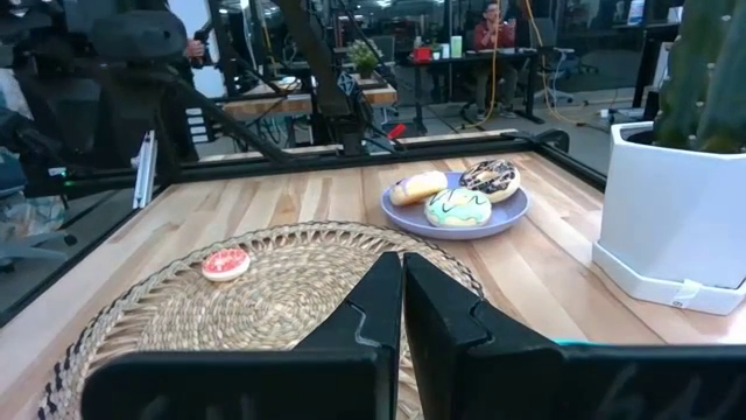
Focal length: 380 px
my fingertips and the purple plate located at (408,217): how far apart? Answer: About 399 mm.
